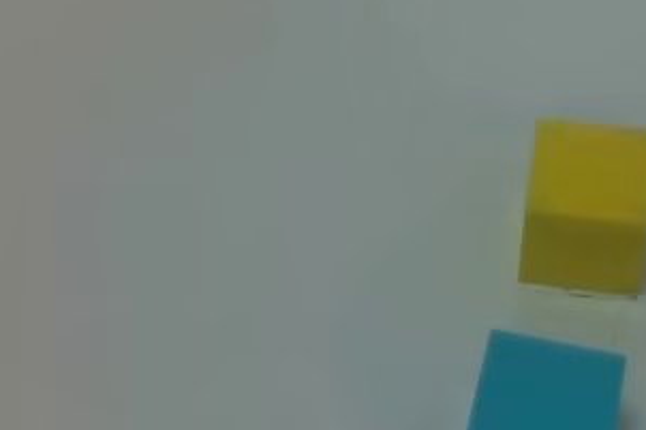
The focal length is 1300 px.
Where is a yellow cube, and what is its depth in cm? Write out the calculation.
Pixel: (591, 187)
Edge pixels: (581, 290), (601, 126)
Apparent size = sqrt((601 - 581)^2 + (290 - 126)^2) = 165 px
Actual size: about 5.5 cm
Depth = focal length * actual size / apparent size = 1300 * 5.5 / 165 = 43.3 cm
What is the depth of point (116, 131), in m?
0.470
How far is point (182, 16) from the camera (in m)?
0.510
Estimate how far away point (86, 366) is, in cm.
40.8
